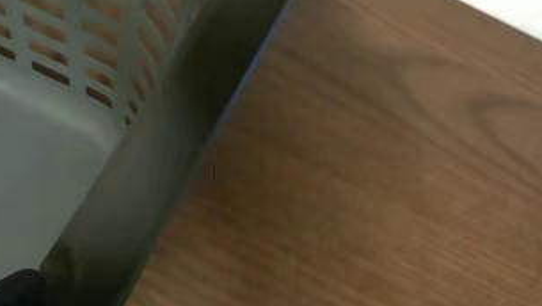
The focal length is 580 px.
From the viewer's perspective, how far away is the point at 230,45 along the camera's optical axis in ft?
0.456

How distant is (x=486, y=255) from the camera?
431 mm

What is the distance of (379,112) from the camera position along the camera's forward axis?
0.454m

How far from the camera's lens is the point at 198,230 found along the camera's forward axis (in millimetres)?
396

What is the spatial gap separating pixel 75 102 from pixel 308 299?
0.202 meters

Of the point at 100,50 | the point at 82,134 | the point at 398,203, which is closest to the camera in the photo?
the point at 100,50

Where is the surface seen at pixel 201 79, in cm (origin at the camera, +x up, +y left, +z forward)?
(1.7, 1.6, 13.5)

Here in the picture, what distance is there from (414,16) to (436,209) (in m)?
0.171

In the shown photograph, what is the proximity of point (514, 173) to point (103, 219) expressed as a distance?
41.3cm

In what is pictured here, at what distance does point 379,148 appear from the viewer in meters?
0.443

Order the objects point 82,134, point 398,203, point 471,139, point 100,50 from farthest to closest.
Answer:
point 471,139 > point 398,203 > point 82,134 > point 100,50

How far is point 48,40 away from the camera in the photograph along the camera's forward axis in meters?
0.335

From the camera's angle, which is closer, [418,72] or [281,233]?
[281,233]

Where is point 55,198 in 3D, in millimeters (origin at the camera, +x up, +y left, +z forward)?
(-28, 135, 382)

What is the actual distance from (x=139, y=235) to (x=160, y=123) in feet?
0.084

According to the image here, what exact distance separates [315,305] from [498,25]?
0.304 meters

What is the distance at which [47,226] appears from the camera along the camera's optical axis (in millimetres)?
375

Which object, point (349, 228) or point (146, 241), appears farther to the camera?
point (349, 228)

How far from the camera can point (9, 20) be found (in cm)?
33.3

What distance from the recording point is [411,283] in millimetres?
413

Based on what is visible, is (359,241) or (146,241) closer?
(146,241)

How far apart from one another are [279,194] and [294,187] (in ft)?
0.039

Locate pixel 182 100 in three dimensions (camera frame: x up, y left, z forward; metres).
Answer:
(0.012, 0.020, 0.132)
